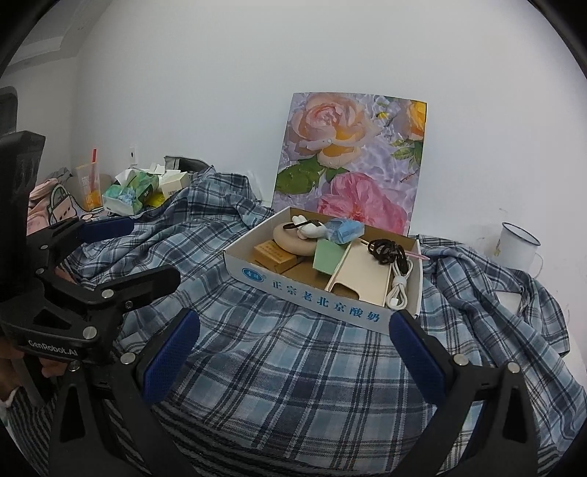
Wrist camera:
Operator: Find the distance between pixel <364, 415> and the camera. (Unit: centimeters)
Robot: 13.8
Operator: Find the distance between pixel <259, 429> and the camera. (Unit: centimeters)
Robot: 12.6
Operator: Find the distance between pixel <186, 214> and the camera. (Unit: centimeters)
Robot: 45.0
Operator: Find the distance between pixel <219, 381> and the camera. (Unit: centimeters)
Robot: 16.0
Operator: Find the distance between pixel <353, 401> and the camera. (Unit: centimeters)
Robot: 15.1
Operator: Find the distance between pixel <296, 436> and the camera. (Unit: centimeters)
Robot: 12.3
